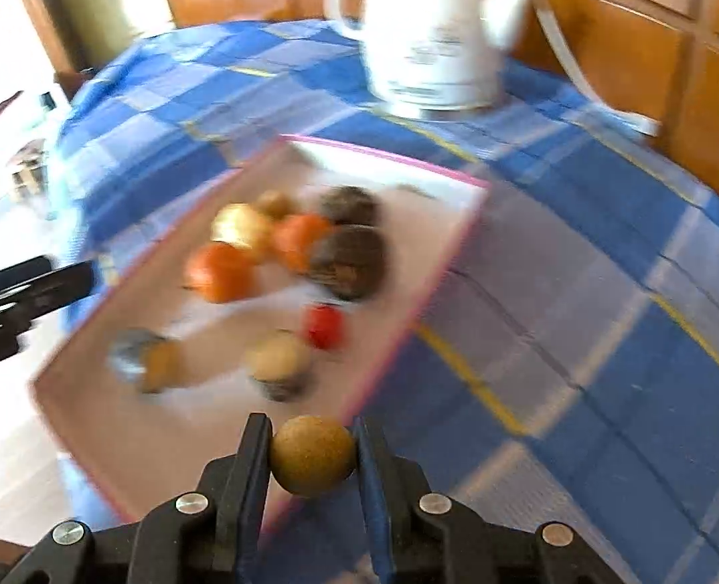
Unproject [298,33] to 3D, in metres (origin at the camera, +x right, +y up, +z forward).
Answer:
(-0.102, 0.497, 0.668)

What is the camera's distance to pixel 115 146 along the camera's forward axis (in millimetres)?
473

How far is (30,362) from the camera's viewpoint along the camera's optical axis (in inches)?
35.91

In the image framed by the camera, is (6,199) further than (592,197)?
Yes

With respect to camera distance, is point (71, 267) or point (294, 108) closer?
point (71, 267)

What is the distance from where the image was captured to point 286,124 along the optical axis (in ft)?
1.356

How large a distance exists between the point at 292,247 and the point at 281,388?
9.0 centimetres

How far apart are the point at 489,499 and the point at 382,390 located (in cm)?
8.3

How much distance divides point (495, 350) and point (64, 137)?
2.506 feet

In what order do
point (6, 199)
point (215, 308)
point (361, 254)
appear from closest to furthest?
1. point (361, 254)
2. point (215, 308)
3. point (6, 199)

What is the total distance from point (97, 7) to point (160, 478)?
4548 millimetres

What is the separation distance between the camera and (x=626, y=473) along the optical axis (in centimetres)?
17.7

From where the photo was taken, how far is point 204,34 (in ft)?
2.405

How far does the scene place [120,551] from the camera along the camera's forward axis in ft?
0.188

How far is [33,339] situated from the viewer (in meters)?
0.964

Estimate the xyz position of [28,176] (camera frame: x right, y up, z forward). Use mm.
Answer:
(-1571, 595, 1456)

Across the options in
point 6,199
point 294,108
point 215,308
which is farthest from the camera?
point 6,199

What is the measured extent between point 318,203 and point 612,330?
223 millimetres

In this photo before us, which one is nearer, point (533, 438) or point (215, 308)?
point (533, 438)

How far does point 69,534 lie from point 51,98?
2.336 m

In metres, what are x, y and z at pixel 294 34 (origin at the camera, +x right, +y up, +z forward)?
(-0.109, 0.493, 0.666)

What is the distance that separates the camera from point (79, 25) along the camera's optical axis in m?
2.675

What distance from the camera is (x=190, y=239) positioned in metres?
0.296
